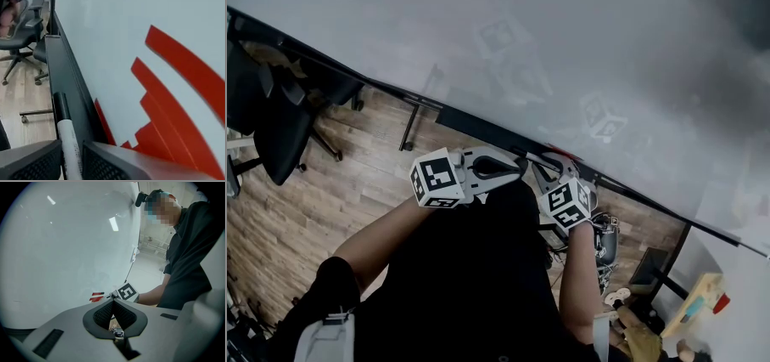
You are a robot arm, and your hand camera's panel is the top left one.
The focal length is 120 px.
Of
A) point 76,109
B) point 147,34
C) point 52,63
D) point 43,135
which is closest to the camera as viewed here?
point 147,34

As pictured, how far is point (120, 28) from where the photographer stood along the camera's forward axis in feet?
0.322

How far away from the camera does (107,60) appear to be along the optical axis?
122 millimetres

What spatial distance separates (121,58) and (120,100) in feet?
0.117

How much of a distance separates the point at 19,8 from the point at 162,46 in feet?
0.440

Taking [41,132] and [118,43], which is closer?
[118,43]

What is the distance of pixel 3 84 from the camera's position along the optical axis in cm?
94.3

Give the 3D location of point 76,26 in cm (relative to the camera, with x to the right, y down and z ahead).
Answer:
(-5.9, -11.1, 19.5)

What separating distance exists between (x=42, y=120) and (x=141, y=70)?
3.493ft

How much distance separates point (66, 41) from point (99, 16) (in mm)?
160

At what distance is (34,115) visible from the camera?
3.018ft

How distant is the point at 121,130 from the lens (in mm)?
111

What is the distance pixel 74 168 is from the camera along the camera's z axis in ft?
0.317

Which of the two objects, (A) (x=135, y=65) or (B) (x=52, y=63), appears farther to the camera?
(B) (x=52, y=63)

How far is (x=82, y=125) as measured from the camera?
0.145 m

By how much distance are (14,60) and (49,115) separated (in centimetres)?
76.8

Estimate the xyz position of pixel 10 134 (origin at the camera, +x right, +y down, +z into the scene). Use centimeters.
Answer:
(-77.2, 37.7, 74.7)

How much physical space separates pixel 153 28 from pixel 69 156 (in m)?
0.116

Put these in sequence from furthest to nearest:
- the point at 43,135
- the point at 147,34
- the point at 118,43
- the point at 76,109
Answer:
the point at 43,135 → the point at 76,109 → the point at 118,43 → the point at 147,34

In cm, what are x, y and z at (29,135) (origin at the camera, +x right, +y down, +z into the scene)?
(-62.4, 37.5, 81.0)

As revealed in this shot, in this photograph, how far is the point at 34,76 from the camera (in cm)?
116.9

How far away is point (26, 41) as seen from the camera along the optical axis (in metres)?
0.824

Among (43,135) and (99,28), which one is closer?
(99,28)
